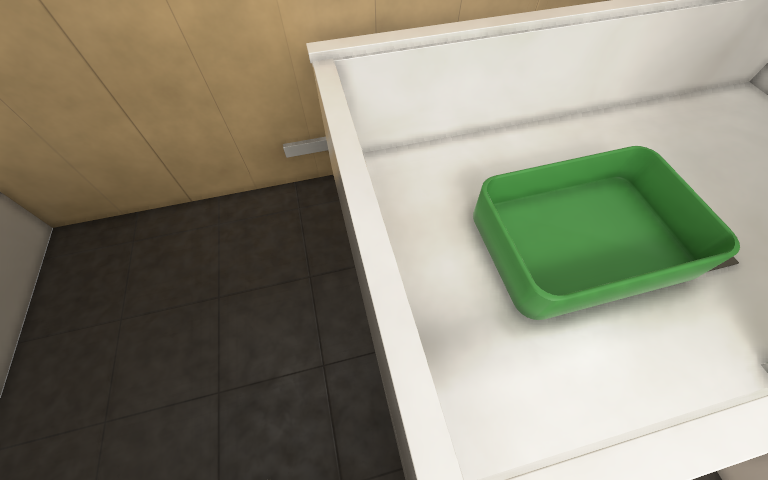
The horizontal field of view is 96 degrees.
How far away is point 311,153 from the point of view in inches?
51.30

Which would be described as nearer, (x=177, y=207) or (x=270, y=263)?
(x=270, y=263)

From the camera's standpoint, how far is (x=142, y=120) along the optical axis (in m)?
1.038

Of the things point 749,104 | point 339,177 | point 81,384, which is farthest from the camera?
point 749,104

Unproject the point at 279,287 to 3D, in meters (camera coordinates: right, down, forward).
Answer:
(-0.348, 0.158, 1.157)

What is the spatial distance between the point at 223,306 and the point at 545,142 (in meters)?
1.150

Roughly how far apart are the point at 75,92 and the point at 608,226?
1453mm

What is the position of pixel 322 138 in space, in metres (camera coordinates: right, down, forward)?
(-0.221, -0.365, 1.249)

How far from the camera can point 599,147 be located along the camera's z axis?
1075 millimetres

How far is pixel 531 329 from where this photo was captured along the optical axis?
2.533 feet

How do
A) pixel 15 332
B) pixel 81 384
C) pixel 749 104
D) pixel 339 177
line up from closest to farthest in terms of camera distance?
1. pixel 339 177
2. pixel 81 384
3. pixel 15 332
4. pixel 749 104

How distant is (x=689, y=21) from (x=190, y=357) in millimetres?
1721

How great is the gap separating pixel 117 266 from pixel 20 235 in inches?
12.11

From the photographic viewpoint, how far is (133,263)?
1.209 metres

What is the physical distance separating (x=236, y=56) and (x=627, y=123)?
121.9 cm

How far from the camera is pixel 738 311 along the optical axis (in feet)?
2.595

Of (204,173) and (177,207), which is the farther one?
(177,207)

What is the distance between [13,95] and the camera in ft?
2.949

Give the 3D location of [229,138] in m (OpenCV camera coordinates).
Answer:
(-0.517, -0.340, 1.163)

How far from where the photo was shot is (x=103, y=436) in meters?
0.929

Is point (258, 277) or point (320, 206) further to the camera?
point (320, 206)

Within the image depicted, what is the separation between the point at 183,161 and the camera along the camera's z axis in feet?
3.913

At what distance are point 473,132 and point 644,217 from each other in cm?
52.9
